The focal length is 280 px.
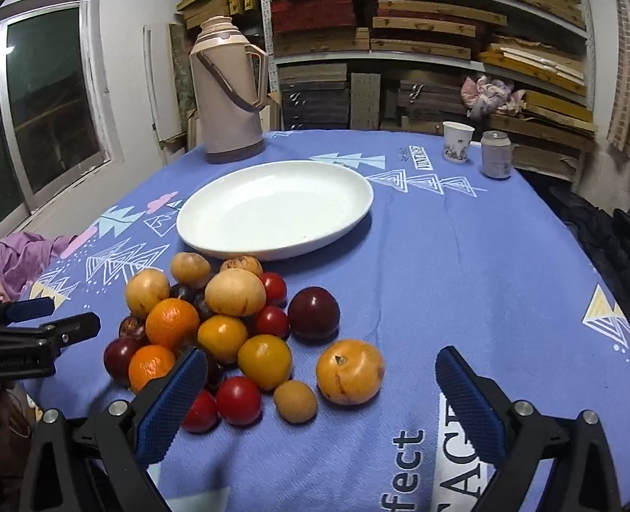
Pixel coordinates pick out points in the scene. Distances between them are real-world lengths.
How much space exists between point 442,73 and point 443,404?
1.617 meters

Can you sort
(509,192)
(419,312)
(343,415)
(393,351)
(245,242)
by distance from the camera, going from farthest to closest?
(509,192) → (245,242) → (419,312) → (393,351) → (343,415)

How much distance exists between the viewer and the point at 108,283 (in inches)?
11.37

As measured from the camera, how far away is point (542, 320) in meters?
0.192

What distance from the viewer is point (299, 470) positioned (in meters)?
0.126

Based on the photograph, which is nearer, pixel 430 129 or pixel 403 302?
pixel 403 302

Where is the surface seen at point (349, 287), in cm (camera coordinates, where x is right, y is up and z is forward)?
(3.2, -3.0, 25.7)

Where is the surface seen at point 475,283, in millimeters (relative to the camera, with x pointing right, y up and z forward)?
(161, -26, 245)

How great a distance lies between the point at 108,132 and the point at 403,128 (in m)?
1.642

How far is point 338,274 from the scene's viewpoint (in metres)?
0.273

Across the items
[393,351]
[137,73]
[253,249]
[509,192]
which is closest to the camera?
[393,351]

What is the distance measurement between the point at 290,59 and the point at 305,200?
1347mm

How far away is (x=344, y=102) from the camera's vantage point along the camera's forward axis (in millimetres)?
1387

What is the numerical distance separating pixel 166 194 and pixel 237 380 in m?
0.482

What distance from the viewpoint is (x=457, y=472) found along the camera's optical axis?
4.29 inches

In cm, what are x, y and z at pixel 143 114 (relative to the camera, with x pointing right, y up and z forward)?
(-101.1, 85.2, 125.4)

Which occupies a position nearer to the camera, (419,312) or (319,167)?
(419,312)

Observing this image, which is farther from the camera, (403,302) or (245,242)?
(245,242)

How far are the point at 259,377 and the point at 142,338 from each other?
11.4 cm

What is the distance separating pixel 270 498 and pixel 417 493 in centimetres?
8.3

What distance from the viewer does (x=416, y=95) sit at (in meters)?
1.236

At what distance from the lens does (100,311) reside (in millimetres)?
249

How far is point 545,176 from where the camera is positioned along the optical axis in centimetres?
112.8
